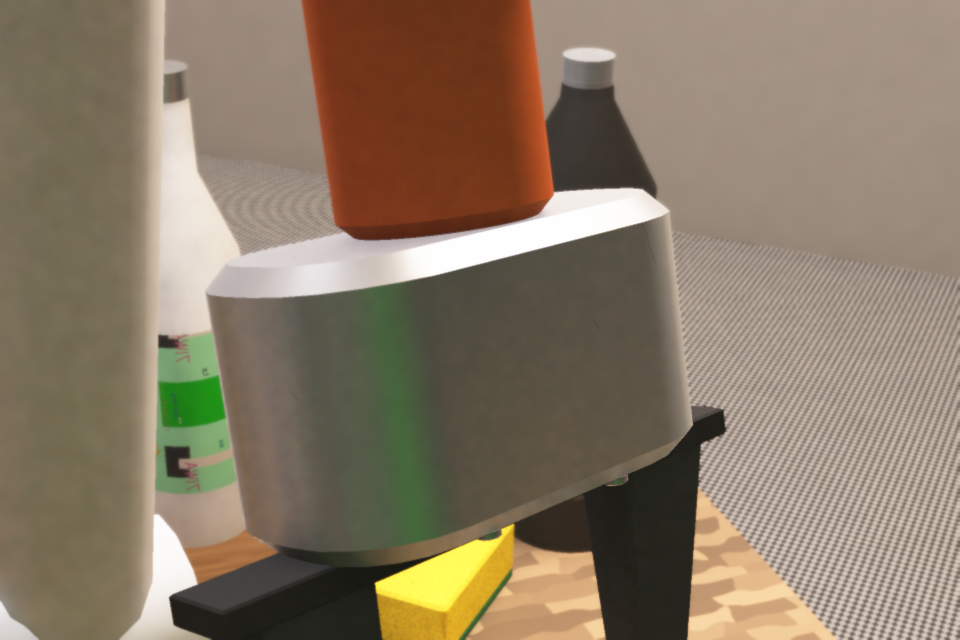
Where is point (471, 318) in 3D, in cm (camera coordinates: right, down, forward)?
(-0.1, 0.0, 24.3)

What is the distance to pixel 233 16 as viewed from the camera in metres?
3.527

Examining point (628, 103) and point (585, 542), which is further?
point (628, 103)

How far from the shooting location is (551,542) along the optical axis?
3.024 ft

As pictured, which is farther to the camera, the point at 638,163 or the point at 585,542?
the point at 585,542

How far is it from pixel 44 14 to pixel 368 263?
0.663 feet

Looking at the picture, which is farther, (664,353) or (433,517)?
(664,353)

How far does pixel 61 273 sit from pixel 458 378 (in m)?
0.241

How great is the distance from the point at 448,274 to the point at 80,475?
29.7 centimetres

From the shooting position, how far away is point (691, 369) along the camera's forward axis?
8.757 feet

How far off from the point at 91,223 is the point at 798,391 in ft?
7.448

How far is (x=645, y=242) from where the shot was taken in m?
0.273

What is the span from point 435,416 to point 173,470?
68.6 cm

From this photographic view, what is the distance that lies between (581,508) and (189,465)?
0.803ft

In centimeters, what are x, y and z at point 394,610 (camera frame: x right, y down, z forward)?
(-4.8, 16.3, 81.6)

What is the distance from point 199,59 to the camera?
361.5cm

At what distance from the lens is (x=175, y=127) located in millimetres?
829

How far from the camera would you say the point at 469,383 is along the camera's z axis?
243 mm

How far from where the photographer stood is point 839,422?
2497 millimetres

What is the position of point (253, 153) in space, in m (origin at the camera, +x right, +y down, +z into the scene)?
(-0.571, -0.420, 3.661)

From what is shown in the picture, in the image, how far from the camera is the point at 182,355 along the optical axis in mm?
863

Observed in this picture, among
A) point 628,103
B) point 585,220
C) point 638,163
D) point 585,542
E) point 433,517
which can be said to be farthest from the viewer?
point 628,103

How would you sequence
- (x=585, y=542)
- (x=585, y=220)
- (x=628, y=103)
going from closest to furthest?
1. (x=585, y=220)
2. (x=585, y=542)
3. (x=628, y=103)
